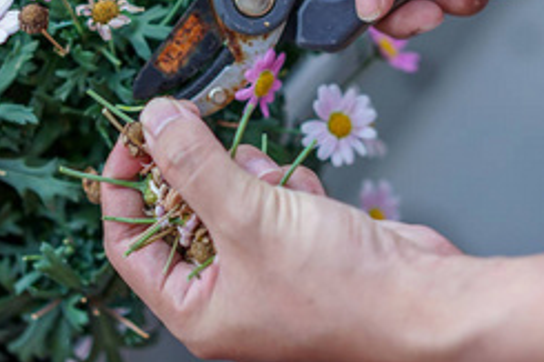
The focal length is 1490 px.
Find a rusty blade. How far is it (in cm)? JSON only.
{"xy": [183, 52], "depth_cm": 55.6}
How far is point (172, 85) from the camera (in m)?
0.56
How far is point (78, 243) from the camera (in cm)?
57.7
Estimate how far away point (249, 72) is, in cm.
54.9
